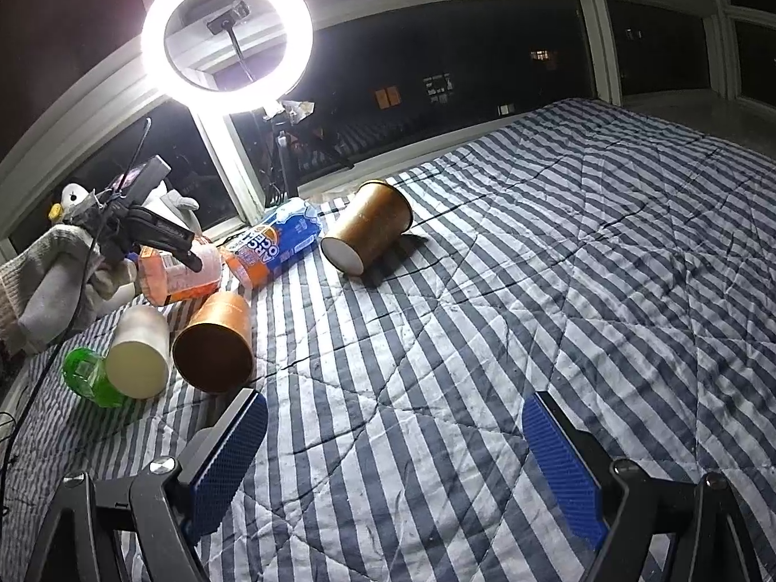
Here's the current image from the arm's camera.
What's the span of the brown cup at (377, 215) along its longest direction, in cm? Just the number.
10.5
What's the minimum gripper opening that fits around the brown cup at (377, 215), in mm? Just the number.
63
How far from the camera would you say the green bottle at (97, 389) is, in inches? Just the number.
11.4
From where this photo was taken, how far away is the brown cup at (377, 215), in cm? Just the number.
35.3
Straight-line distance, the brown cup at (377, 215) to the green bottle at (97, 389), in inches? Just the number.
15.0
